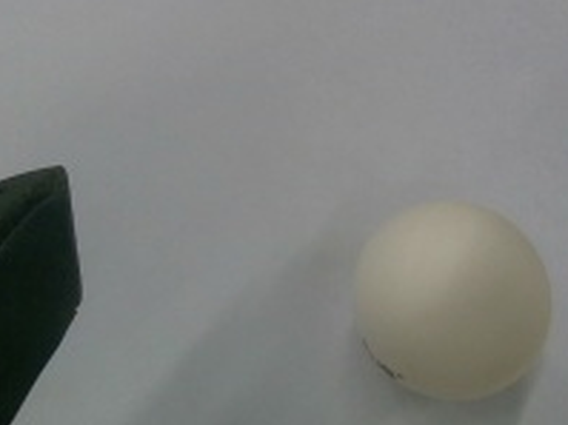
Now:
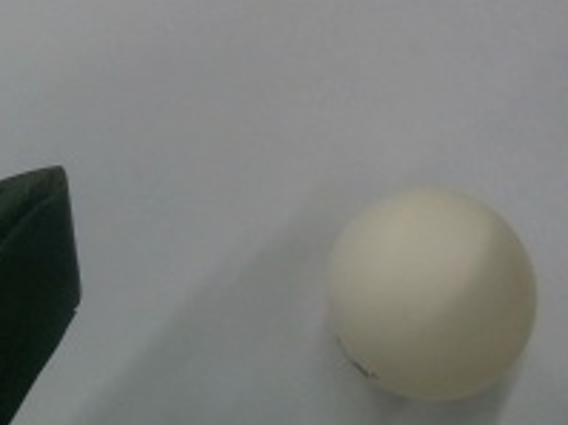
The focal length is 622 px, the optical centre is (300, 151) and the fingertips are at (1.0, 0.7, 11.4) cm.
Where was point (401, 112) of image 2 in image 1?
[418, 130]
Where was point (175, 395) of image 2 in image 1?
[209, 400]
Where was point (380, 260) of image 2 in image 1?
[402, 269]
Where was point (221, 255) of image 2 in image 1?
[250, 268]
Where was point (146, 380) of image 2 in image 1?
[182, 387]
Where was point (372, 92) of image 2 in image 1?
[390, 111]
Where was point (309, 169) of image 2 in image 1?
[332, 186]
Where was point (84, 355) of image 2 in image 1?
[121, 363]
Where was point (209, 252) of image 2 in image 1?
[239, 265]
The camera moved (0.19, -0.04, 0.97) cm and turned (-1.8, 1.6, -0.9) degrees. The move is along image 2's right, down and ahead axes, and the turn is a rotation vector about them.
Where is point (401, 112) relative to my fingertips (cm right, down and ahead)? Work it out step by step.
In image 1: (418, 130)
Lens distortion: small
Corrected for the turn = (418, 130) rotated by (1.8, -1.6, 0.9) degrees = (401, 112)
Shift in x = 401 - 401 = 0 px, too small to triangulate
Depth by eye ~ 18.1 cm
Right of the camera = (x - centre x) * depth / focal length = (401 - 300) * 18.1 / 622 = 2.9 cm
Down from the camera = (y - centre y) * depth / focal length = (112 - 151) * 18.1 / 622 = -1.1 cm
From the fingertips = (right, down, depth) - fingertips = (2.9, -1.1, 18.1) - (1.0, 0.7, 11.4) = (1.9, -1.8, 6.7) cm
Would closing now pinch that exact spot? no
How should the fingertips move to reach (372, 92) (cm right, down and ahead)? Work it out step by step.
In image 1: (390, 111)
Lens distortion: small
Corrected for the turn = (390, 111) rotated by (1.8, -1.6, 0.9) degrees = (373, 93)
Shift in x = 373 - 372 = 1 px, too small to triangulate
Depth by eye ~ 18.4 cm
Right of the camera = (x - centre x) * depth / focal length = (372 - 300) * 18.4 / 622 = 2.1 cm
Down from the camera = (y - centre y) * depth / focal length = (92 - 151) * 18.4 / 622 = -1.7 cm
From the fingertips = (right, down, depth) - fingertips = (2.1, -1.7, 18.4) - (1.0, 0.7, 11.4) = (1.1, -2.4, 7.0) cm
Would closing now pinch that exact spot? no
